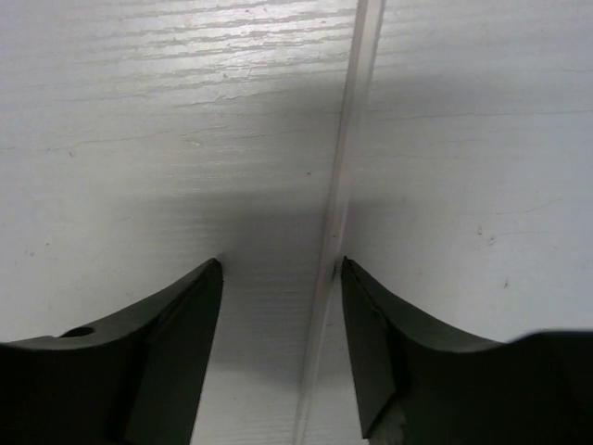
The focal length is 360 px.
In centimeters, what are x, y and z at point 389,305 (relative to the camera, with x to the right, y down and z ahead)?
(2.4, 2.0, 9.6)

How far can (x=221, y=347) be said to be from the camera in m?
0.165

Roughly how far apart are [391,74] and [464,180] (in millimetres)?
49

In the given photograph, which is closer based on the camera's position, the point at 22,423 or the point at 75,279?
the point at 22,423

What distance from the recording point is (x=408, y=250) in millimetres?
149

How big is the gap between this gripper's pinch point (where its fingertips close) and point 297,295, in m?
0.015

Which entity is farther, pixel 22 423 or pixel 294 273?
pixel 294 273

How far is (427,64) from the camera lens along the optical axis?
0.407ft

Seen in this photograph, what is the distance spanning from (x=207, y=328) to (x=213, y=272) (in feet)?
0.068

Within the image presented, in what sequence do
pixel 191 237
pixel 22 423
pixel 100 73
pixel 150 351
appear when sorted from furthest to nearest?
1. pixel 191 237
2. pixel 100 73
3. pixel 150 351
4. pixel 22 423

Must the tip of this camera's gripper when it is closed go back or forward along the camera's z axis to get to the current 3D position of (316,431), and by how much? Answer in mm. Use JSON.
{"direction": "forward", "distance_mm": 35}

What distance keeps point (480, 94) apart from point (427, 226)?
0.170ft

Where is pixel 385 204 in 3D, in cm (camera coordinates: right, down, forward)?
(3.5, -0.9, 14.2)

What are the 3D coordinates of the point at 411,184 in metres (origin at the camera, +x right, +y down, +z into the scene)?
(0.044, -0.017, 0.139)

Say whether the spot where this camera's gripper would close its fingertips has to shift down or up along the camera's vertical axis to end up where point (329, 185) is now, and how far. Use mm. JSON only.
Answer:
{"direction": "up", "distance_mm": 33}

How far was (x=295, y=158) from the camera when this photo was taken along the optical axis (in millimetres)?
135

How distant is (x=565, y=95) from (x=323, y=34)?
3.50 inches

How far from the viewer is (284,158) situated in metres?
0.135

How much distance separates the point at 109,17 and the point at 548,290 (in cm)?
20.0

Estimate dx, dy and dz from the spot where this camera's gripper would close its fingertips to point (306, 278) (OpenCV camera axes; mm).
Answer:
(10, 5, 4)

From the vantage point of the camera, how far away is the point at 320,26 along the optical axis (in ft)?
0.392

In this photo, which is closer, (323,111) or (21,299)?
(323,111)

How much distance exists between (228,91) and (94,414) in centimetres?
10.4

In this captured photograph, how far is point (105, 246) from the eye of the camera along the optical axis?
0.481 ft

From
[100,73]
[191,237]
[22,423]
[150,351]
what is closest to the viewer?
[22,423]

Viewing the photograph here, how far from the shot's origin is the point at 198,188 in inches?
5.47

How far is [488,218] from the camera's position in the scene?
144mm
